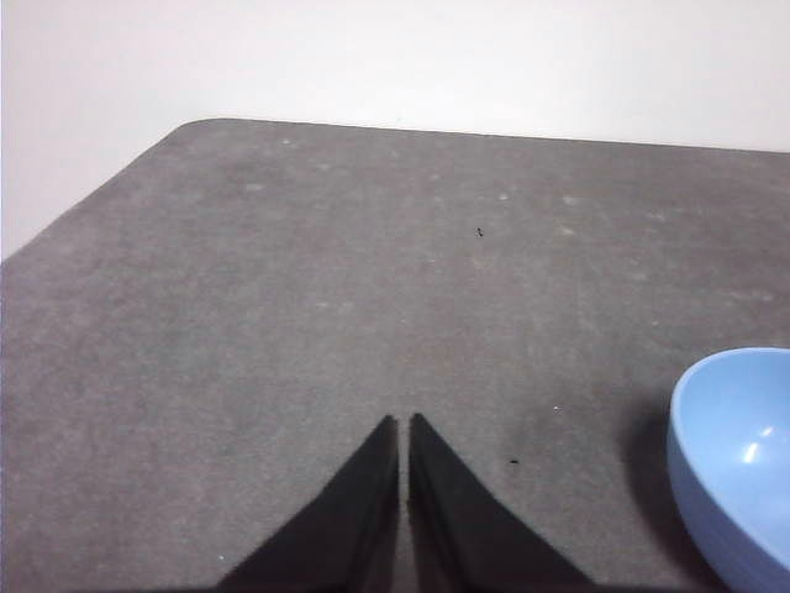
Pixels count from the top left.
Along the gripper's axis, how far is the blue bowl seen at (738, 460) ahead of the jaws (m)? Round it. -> 0.12
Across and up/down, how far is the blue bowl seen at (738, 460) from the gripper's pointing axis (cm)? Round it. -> right: 16 and down: 9
